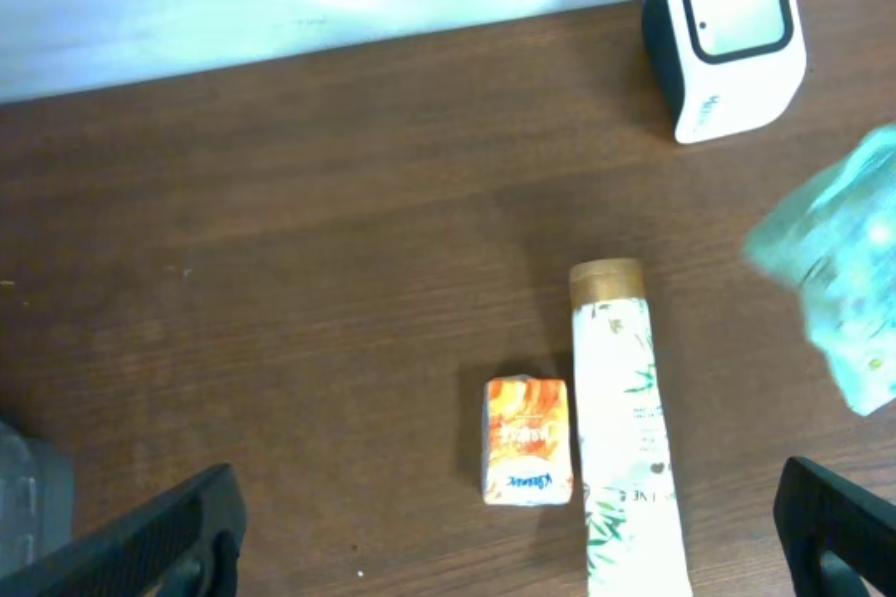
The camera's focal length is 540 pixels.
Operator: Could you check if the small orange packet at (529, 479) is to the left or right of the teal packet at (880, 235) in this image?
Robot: left
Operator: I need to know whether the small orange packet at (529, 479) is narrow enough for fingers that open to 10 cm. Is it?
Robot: yep
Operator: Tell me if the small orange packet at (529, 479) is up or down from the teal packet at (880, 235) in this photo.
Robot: down
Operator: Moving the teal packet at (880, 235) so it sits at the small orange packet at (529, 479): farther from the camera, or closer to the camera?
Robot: farther
